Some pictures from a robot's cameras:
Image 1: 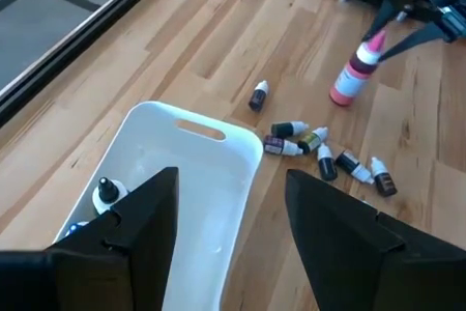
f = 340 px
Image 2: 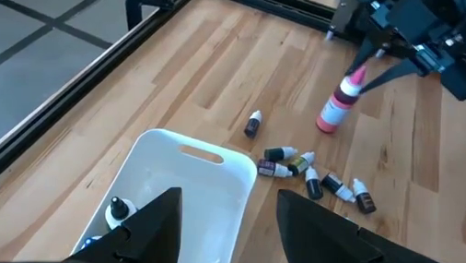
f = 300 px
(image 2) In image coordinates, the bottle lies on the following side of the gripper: right.
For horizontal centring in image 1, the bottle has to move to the left.
